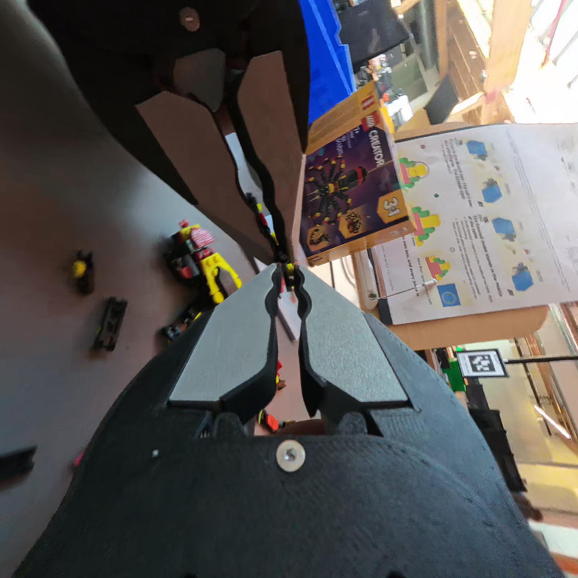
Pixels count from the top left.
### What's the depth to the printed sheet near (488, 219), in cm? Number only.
35

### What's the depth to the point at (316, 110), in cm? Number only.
39

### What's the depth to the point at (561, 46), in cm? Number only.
436

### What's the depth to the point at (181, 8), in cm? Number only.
8

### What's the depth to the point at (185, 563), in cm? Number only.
4

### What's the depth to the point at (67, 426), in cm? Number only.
11

